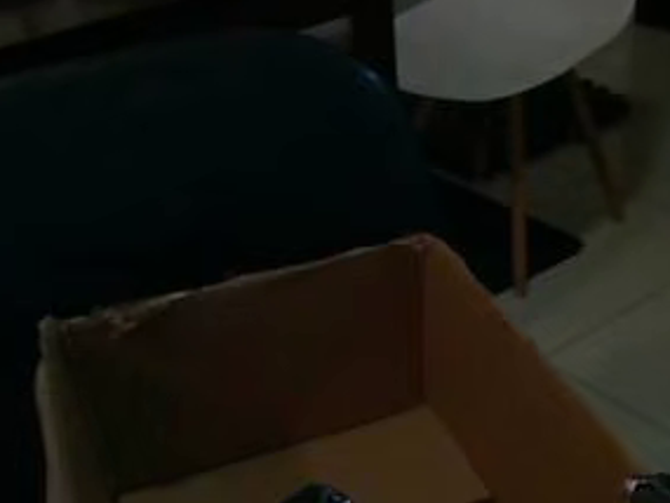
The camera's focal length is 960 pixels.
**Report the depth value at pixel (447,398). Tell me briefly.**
Roughly 767 mm.

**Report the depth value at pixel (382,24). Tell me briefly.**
Roughly 1129 mm.

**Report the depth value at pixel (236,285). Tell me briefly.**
Roughly 724 mm.

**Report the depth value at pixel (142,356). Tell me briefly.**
Roughly 719 mm.

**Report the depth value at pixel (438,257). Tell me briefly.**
Roughly 742 mm.

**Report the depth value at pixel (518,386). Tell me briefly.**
Roughly 637 mm.

